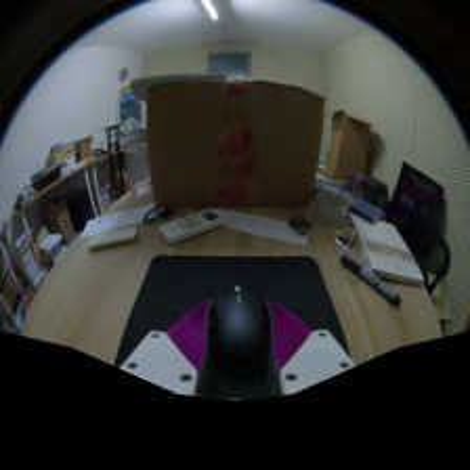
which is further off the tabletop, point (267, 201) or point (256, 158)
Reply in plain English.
The one that's higher is point (256, 158).

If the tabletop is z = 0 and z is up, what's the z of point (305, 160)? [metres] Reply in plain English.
Point (305, 160) is 0.127 m above the tabletop.

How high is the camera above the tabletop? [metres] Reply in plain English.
The lens's height over the tabletop is 0.195 m.

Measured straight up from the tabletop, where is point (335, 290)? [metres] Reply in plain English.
Point (335, 290) is 0.000 m above the tabletop.

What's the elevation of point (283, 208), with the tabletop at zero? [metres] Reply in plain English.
Measured up from the tabletop, point (283, 208) is at 0.000 m.

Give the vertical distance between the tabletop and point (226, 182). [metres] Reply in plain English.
Measured up from the tabletop, point (226, 182) is at 0.064 m.

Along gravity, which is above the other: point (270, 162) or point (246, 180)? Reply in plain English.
Of point (270, 162) and point (246, 180), point (270, 162) is higher.

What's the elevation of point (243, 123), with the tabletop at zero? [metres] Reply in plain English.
Measured up from the tabletop, point (243, 123) is at 0.200 m.

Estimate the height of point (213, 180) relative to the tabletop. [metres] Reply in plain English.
Point (213, 180) is 0.069 m above the tabletop.

